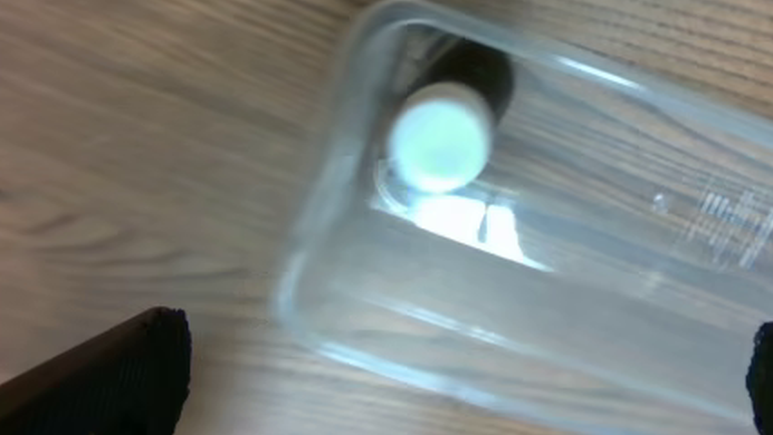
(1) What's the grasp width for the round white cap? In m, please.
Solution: 0.030
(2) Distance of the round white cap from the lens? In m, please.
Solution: 0.170
